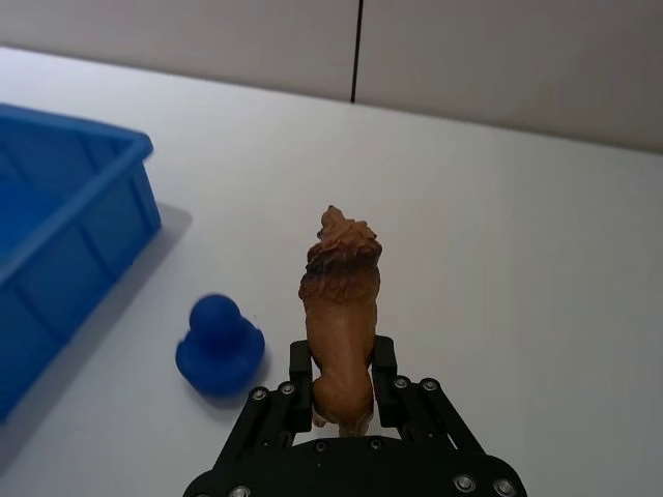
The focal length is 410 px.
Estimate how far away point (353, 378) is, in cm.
15.2
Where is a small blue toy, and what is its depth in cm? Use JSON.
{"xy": [220, 352], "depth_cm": 20.8}
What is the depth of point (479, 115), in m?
0.423
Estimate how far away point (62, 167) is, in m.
0.293
